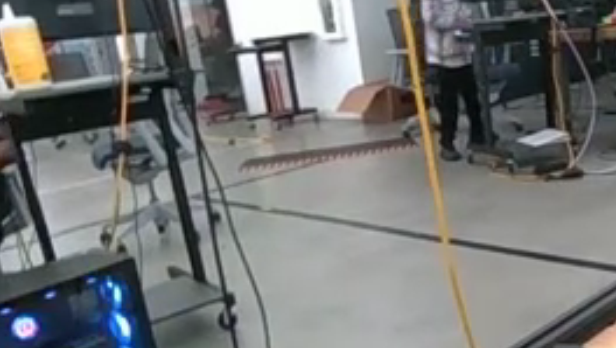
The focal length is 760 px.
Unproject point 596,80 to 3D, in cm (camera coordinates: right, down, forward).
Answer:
(195.3, -65.1, 494.3)

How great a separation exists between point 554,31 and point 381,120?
203.1cm

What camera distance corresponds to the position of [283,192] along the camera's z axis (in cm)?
497.4

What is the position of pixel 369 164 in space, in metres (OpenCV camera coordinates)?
(0.437, -0.062, 5.213)

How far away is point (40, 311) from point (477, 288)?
1.439 metres

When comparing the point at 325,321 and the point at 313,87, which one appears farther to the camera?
the point at 313,87

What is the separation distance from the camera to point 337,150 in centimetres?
557.2

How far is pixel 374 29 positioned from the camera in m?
6.323

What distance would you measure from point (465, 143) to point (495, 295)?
2505 millimetres

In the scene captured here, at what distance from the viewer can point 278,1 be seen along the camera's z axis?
6277mm

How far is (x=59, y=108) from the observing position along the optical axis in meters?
2.530

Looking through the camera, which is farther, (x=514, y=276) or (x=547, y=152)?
(x=547, y=152)

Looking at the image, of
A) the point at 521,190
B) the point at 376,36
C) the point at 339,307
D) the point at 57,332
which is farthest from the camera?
the point at 376,36

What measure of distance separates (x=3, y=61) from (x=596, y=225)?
89.85 inches

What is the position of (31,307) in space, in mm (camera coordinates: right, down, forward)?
(-778, 392, 2381)

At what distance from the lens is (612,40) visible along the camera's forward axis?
480.2 centimetres

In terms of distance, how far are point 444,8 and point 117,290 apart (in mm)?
2810

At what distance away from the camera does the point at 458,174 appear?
4562 millimetres

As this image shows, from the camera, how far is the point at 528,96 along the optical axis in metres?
5.132

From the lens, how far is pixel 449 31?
4.571 m

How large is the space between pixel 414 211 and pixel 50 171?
2.906m

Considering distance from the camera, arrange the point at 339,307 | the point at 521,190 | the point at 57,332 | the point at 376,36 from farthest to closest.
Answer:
1. the point at 376,36
2. the point at 521,190
3. the point at 339,307
4. the point at 57,332

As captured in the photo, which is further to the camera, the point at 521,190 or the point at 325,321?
the point at 521,190
